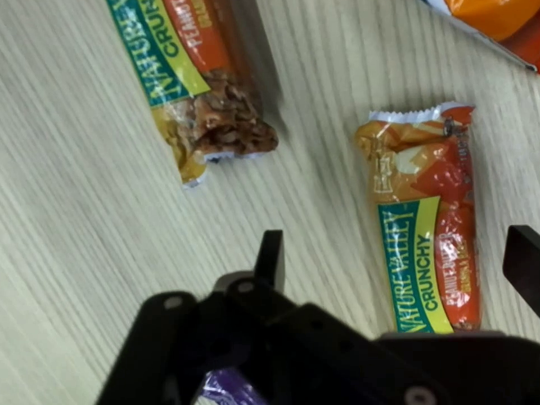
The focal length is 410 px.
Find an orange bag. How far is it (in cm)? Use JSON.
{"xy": [412, 144], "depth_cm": 16.5}
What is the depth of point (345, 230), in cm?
19.5
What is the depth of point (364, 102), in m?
0.175
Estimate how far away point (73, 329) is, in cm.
22.4
